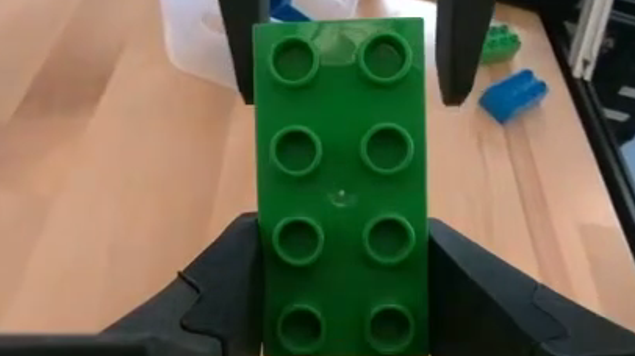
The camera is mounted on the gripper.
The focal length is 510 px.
Range to the bright green studded block seen at (341, 186), in centimetres? about 9.3 cm
Which one is farther, camera-wise: the spot at pixel (171, 147) or the spot at pixel (390, 322)? the spot at pixel (171, 147)
What's the depth to the spot at pixel (196, 133), in centimetres? about 37.9 cm
Is the distance from the camera to the spot at pixel (446, 174) greater than the distance to the spot at pixel (513, 294)? Answer yes or no. yes
